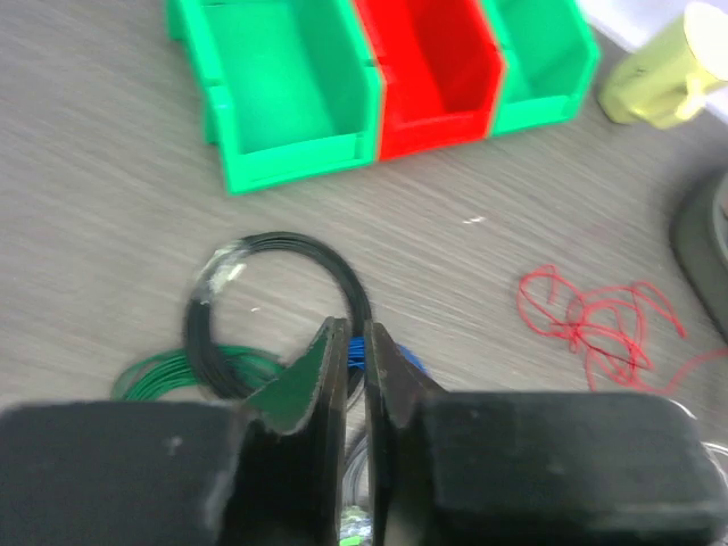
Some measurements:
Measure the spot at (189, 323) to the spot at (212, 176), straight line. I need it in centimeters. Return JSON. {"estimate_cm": 11.5}
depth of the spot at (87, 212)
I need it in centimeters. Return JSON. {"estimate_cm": 30.5}
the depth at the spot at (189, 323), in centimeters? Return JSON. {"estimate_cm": 30.0}
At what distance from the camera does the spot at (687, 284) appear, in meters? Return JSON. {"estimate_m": 0.510}
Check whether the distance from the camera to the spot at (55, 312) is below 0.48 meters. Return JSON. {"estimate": true}
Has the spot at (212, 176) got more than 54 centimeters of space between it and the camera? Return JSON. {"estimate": false}
